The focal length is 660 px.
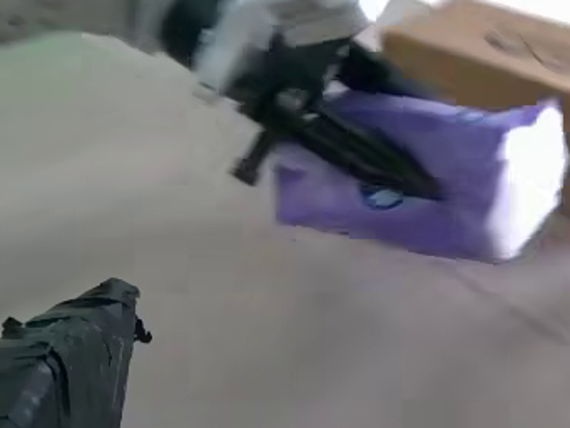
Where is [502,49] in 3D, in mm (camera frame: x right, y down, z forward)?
(144, -109, 446)

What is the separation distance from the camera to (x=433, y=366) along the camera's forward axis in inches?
12.17

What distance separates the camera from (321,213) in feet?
0.935

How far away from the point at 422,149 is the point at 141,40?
12.0 centimetres

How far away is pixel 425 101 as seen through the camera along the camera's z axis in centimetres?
28.7

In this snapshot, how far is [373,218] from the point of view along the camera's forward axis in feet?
0.895

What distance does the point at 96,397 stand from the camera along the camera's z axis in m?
0.080

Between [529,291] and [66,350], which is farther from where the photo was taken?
[529,291]

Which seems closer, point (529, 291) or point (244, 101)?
point (244, 101)

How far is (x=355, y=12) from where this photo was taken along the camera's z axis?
20.7 cm

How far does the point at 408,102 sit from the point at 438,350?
12.7 cm

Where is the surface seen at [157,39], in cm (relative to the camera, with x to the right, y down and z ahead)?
(-5.1, -6.9, 26.8)

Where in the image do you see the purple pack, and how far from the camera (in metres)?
(477, 178), 0.244 metres

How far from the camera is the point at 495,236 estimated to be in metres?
0.250

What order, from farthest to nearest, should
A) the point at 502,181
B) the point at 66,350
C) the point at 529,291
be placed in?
the point at 529,291 → the point at 502,181 → the point at 66,350

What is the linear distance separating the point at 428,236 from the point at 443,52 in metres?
0.215

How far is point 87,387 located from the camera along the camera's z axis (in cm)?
7.7

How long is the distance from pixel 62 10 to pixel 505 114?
0.558ft
